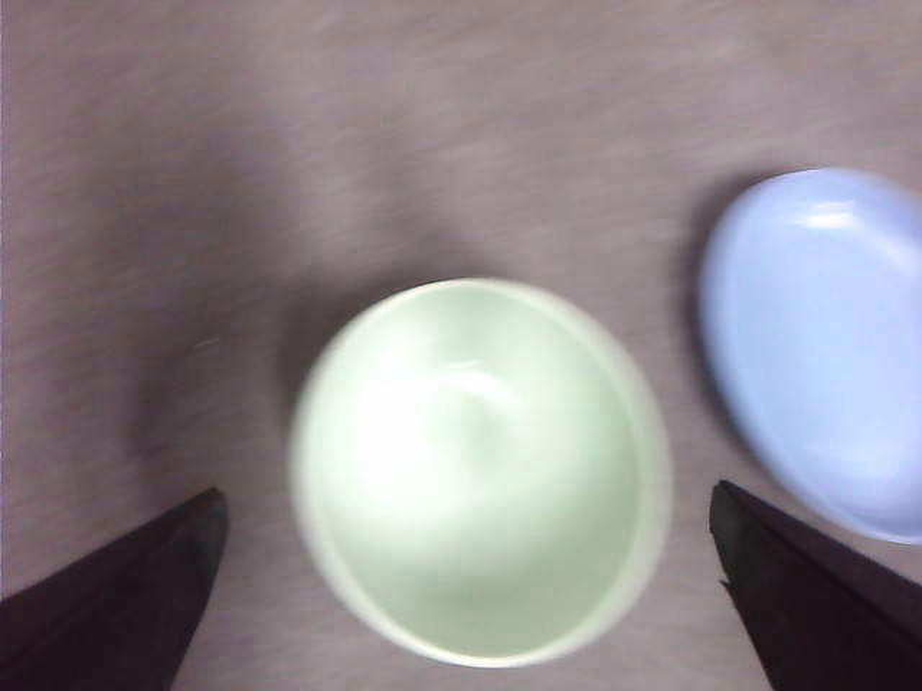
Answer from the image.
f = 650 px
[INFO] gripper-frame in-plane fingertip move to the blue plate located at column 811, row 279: Right by 0.190 m / down by 0.023 m.
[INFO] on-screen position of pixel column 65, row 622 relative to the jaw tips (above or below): Below.
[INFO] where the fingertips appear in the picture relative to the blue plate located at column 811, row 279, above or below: Below.
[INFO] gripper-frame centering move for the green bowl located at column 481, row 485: Right by 0.003 m / down by 0.085 m.
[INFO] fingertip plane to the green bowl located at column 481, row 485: 0.139 m.
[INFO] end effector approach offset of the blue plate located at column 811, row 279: 0.254 m.
